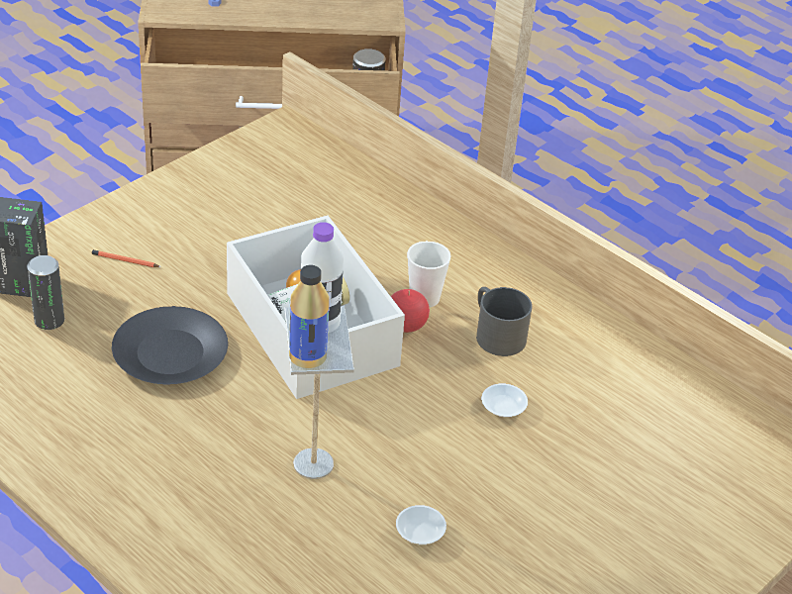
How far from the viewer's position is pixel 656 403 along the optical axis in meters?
2.625

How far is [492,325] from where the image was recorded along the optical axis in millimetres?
2653

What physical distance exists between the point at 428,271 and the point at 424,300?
2.09 inches

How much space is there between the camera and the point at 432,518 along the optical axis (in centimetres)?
238.4

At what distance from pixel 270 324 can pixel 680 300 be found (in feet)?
2.372

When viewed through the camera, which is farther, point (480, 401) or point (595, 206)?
point (595, 206)

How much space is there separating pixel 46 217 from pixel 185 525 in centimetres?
204.6

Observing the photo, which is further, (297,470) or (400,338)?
(400,338)

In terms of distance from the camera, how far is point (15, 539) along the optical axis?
3.347 meters

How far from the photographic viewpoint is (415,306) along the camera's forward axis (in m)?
2.677

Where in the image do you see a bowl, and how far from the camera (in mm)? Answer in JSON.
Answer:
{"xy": [504, 400], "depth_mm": 2601}

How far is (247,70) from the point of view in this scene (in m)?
3.324

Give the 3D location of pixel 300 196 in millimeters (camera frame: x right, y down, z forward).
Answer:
(-190, -199, 3008)

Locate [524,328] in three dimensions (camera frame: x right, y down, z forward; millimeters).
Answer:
(226, 55, 2666)

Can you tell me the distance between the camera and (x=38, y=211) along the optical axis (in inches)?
104.56

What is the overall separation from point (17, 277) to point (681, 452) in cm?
120.3

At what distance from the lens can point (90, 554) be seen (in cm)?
229.9

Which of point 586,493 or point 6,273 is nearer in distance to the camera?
point 586,493

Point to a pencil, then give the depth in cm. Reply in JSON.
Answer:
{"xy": [125, 258], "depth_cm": 281.8}
